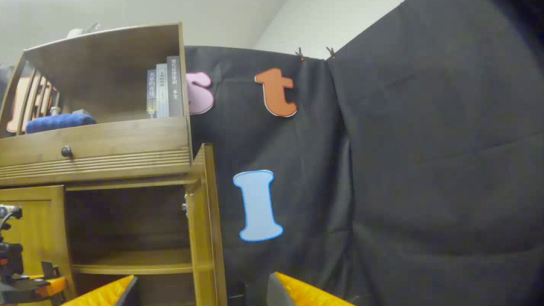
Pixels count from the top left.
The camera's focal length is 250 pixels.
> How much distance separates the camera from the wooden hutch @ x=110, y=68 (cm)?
76.3 centimeters.
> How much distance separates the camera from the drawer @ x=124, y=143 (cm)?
45.9 centimeters.
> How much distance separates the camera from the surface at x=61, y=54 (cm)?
57.0 centimeters.
